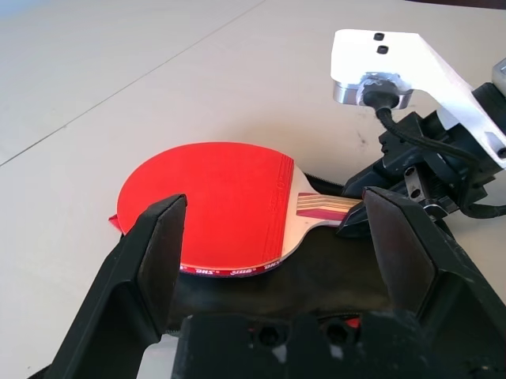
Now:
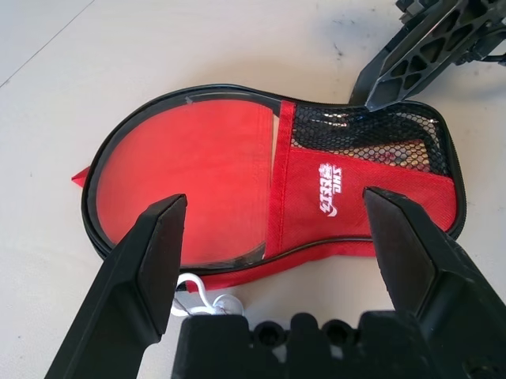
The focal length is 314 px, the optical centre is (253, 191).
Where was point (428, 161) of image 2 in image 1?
hidden
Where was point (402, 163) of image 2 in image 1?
hidden
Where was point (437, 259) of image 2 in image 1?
on the gripper
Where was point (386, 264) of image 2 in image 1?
on the gripper
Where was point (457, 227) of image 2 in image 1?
hidden
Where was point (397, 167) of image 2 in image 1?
hidden
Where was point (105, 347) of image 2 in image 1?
on the gripper
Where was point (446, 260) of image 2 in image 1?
on the gripper
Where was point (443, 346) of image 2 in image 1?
on the gripper
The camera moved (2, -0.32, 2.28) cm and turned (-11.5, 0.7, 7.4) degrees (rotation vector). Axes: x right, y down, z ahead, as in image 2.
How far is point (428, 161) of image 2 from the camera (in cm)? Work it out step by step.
Same point in image 1: hidden, so can't triangulate
Estimated depth ≈ 22.2 cm
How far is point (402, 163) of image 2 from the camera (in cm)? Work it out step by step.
Same point in image 1: hidden, so can't triangulate
Estimated depth ≈ 22.4 cm
